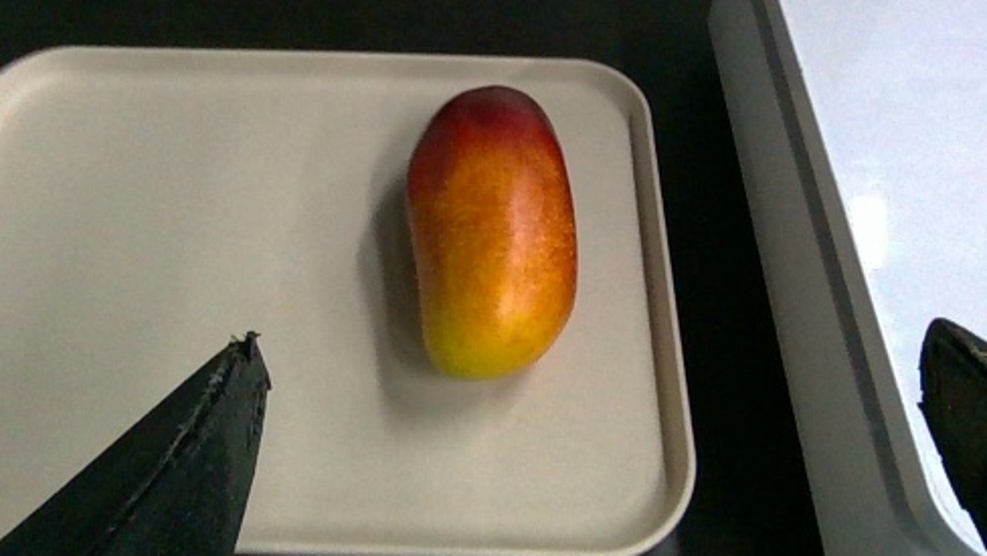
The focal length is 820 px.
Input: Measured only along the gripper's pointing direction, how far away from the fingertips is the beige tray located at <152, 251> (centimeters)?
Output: 18.6 cm
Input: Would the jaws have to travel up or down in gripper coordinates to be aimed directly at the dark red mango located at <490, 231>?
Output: down
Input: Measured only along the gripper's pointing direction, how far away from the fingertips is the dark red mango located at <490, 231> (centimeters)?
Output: 14.4 cm
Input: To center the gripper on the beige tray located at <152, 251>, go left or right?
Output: left
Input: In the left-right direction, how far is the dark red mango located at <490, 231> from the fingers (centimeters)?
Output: left 1.7 cm
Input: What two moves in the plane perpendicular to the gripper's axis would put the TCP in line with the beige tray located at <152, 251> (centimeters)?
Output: left 15.2 cm / down 12.4 cm
